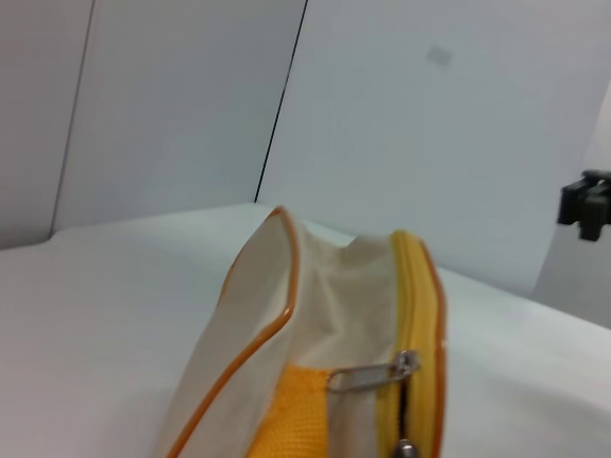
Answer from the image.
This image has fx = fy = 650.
Which of the point at [586, 422] or the point at [6, 418] is the shorter distance from the camera?
the point at [6, 418]

For this image, is the camera closer to the point at [118, 286] or not, when compared with the point at [83, 352]?
nope

Tell me the distance between the camera and the point at [304, 162]. A rough figure will do. Write numbers in words.
ninety-three centimetres

how far away is the point at [572, 454] from the camera in this shot
A rough figure will do. Write numbers in words.
forty-three centimetres

What's the distance to the point at [434, 233] from the camera position? A rough figure will do. Write numbers in words.
eighty-seven centimetres

Give an estimate of the distance between the point at [6, 418] and the point at [434, 233]. A rough figure will do. Write numbers in words.
sixty-five centimetres

